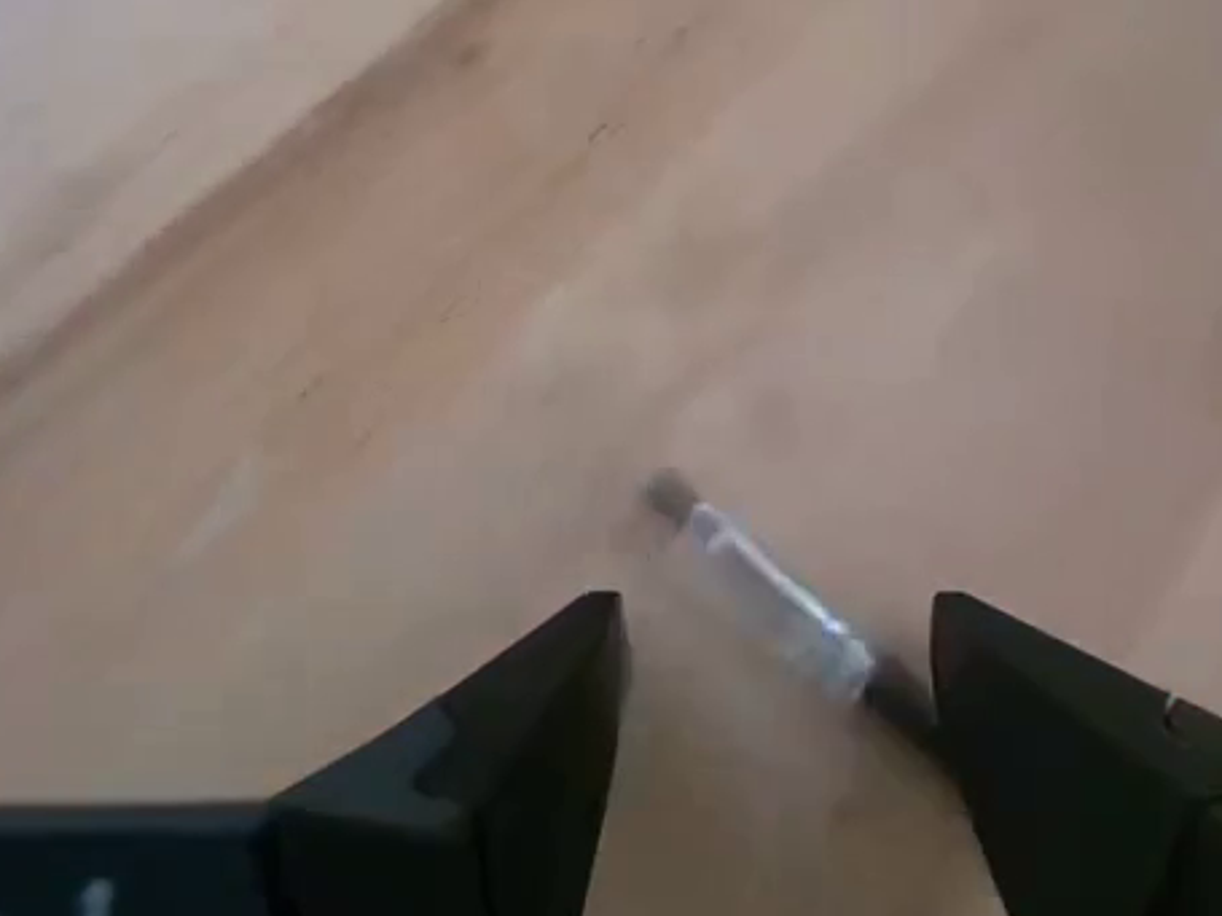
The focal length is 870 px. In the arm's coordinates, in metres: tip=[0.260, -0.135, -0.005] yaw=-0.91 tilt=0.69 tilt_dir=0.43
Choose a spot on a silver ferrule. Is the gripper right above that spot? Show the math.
Silver ferrule: at (761, 586)
Where the gripper would land: (766, 644)
Error right in the image ≈ -0.001 m
Error up in the image ≈ 0.008 m
Image right, in the arm's axes = (cos(yaw), sin(yaw)) = (cos(-0.91), sin(-0.91)) = (0.614, -0.790)
Image up, in the arm's axes = (-sin(yaw), cos(yaw)) = (0.790, 0.614)
Move = error right * image right + error up * image up = -0.001 * (0.614, -0.790) + 0.008 * (0.790, 0.614) = (0.006, 0.006) m
New position = tip + move = (0.260, -0.135) + (0.006, 0.006) = (0.266, -0.129) m
Distance to move = sqrt(0.006^2 + 0.006^2) = 0.008 m
Lined up (within 0.02 m)? 0.008 < 0.02, so yes
